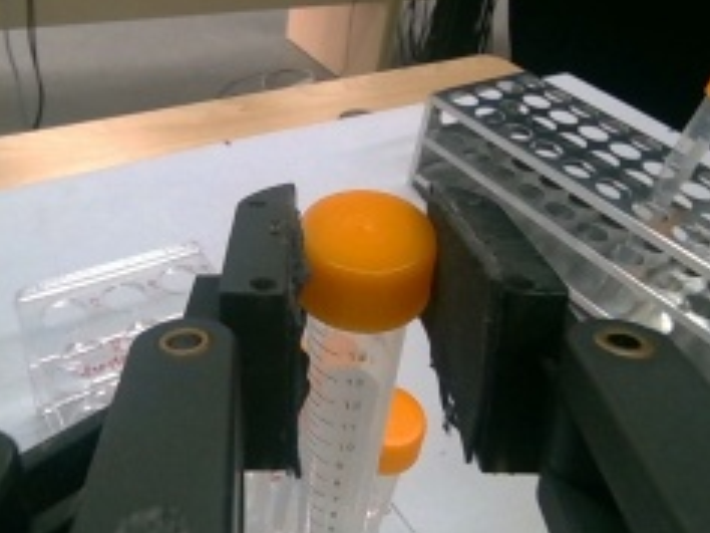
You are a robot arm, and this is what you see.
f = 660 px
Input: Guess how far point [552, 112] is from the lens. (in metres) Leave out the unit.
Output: 0.436
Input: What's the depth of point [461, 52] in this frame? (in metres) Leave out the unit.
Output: 1.600
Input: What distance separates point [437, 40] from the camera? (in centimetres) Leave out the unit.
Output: 159.7
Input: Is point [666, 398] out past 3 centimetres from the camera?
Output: Yep.
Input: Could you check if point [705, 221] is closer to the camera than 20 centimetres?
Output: Nope.
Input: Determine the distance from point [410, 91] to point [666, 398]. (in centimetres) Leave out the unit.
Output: 60.8
